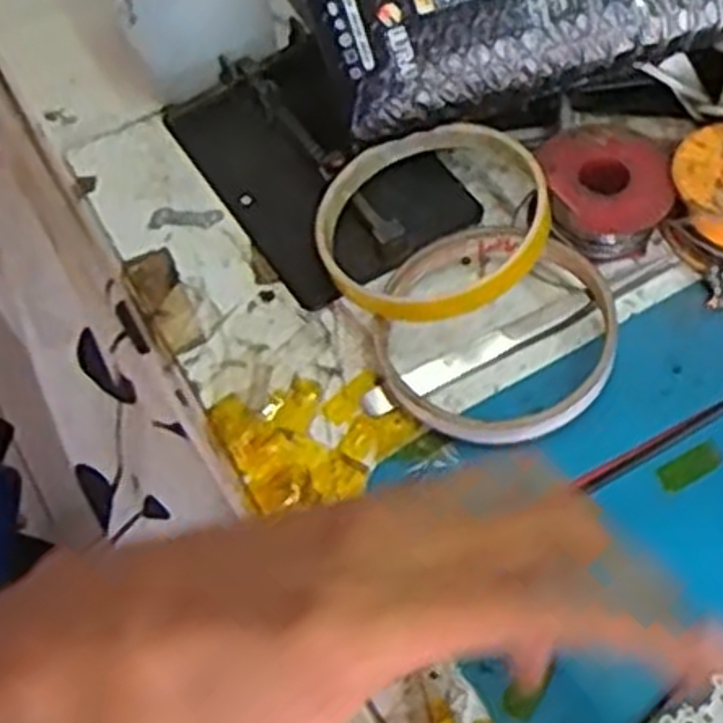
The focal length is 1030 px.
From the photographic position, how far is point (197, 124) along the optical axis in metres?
0.429

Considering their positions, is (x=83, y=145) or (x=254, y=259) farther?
(x=83, y=145)

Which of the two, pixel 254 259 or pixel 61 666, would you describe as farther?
pixel 254 259

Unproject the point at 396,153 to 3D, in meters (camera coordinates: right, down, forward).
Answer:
(0.014, -0.079, 0.392)

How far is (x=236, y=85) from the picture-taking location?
43.4 cm

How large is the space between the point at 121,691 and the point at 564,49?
25.6cm

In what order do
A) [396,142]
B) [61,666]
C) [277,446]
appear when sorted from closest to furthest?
[61,666] < [277,446] < [396,142]

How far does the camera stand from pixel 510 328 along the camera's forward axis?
1.197 feet

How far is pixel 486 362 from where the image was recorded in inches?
14.22

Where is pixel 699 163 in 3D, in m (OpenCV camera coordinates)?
(0.123, -0.072, 0.364)

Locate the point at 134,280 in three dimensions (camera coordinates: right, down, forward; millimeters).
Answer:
(-82, -30, 393)

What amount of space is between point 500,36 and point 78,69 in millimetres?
188

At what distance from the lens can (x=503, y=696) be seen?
0.298 meters

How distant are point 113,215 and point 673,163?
0.703ft

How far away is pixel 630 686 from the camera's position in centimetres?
29.2

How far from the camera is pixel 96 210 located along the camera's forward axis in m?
0.417

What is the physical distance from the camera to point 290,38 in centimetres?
44.6

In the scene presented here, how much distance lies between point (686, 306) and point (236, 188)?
0.179 m

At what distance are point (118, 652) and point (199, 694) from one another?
2.2cm

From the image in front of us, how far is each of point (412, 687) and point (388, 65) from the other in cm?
21.3

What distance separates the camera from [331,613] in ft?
0.698

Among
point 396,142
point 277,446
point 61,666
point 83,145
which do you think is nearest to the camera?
point 61,666
